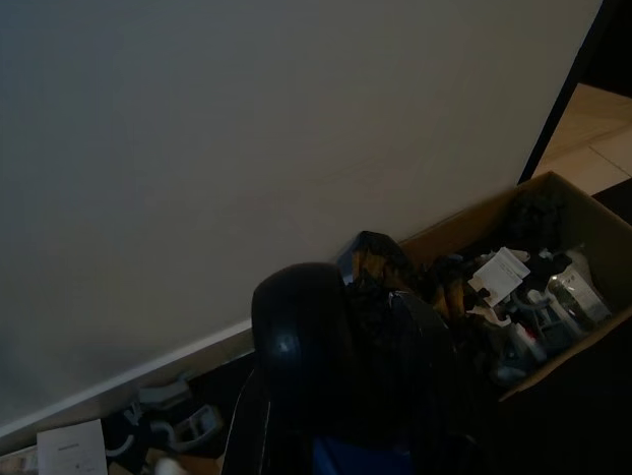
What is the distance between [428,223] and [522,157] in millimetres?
202

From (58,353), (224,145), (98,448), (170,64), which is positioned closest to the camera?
(170,64)

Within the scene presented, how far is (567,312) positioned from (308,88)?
1.897 feet

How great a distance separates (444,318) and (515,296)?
190mm

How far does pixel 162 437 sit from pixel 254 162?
497mm

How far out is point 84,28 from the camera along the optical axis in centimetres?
30.1

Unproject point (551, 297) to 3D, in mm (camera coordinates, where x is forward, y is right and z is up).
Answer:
(689, 399, -102)

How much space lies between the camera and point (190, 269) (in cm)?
54.3

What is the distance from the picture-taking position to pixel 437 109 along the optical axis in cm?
52.3

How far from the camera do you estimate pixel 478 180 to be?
0.70 meters

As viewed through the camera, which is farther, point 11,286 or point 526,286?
point 526,286

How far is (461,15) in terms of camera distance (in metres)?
0.43

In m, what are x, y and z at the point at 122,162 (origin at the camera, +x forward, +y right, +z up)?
(0.393, -0.186, 0.072)

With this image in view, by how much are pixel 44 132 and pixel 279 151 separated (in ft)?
0.73

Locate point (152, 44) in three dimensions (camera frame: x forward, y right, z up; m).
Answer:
(0.328, -0.132, 0.156)

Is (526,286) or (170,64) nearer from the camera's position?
(170,64)

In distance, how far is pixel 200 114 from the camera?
1.285 feet

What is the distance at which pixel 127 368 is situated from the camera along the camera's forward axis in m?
0.65

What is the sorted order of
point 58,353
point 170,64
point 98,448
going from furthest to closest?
point 98,448, point 58,353, point 170,64

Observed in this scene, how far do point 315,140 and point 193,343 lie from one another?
0.41 metres

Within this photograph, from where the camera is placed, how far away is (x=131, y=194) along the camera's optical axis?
42.4cm

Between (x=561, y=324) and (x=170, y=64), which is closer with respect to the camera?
(x=170, y=64)

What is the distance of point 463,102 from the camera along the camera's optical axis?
536 mm
